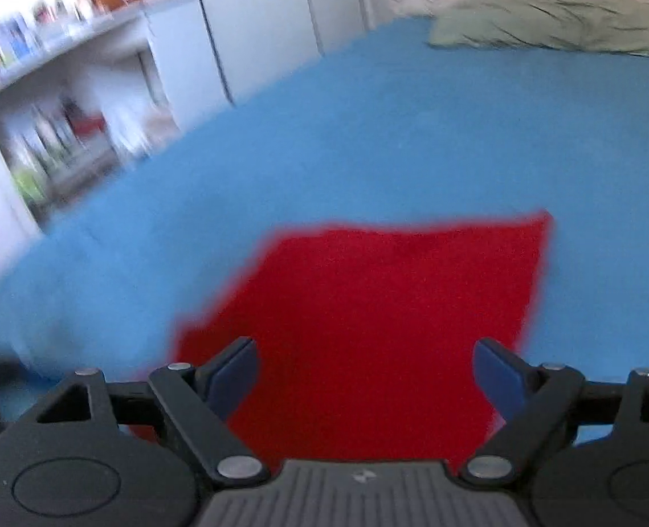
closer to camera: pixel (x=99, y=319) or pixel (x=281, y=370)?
pixel (x=281, y=370)
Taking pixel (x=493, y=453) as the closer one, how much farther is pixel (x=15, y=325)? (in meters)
0.366 meters
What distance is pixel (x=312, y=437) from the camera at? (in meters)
0.237 meters
